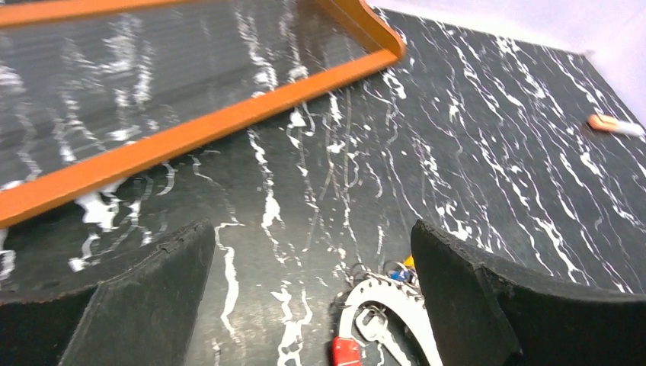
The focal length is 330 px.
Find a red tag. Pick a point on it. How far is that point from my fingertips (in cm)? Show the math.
Where the fingertips would meet: pixel (311, 225), depth ≈ 14.9 cm
Red tag: pixel (348, 352), depth ≈ 22.4 cm
Ahead = object depth - fingertip depth = 22.4 - 14.9 = 7.5 cm
Right of the fingertips ≈ 2.4 cm
Down from the fingertips ≈ 9.6 cm
Straight-line distance = sqrt(ahead^2 + right^2 + down^2) = sqrt(7.5^2 + 2.4^2 + 9.6^2) = 12.4 cm
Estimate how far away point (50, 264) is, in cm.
20.5
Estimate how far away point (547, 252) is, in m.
0.352
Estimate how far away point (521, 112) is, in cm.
48.9
